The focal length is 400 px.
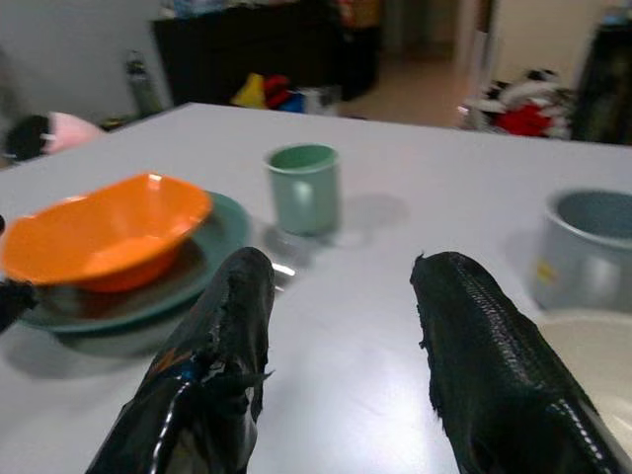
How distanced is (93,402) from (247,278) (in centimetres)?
26.8

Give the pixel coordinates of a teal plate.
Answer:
(202, 265)

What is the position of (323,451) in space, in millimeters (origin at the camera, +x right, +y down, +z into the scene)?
(4, 130, 238)

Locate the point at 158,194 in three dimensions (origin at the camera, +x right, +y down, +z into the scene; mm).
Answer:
(-168, -42, 424)

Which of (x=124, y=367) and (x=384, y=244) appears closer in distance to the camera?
(x=124, y=367)

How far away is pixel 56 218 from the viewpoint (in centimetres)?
40.2

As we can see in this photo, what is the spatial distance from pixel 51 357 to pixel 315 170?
0.898 feet

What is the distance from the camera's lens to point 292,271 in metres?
0.380

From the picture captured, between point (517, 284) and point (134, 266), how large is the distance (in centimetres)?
31.9

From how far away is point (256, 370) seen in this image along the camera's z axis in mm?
70

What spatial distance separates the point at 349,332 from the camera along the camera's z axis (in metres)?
0.310

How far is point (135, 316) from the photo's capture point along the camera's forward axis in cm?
31.8

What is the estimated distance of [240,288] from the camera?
78 mm

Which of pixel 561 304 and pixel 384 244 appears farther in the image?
pixel 384 244

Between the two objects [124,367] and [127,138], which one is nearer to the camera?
[124,367]

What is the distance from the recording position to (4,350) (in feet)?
1.056

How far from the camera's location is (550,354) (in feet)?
0.202
